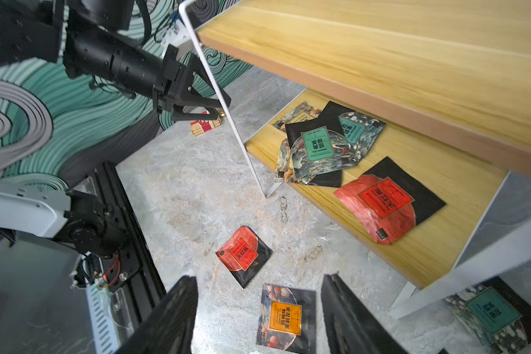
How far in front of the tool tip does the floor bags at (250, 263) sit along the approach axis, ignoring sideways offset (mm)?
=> around 218 millimeters
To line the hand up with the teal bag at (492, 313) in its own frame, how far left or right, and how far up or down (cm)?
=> 32.1 centimeters right, 20.8 centimeters down
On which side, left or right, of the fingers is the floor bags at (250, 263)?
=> left
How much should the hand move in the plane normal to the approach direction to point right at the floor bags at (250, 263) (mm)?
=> 11 millimeters left, 246 millimeters down
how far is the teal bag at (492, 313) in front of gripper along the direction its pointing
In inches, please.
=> around 4.4 inches
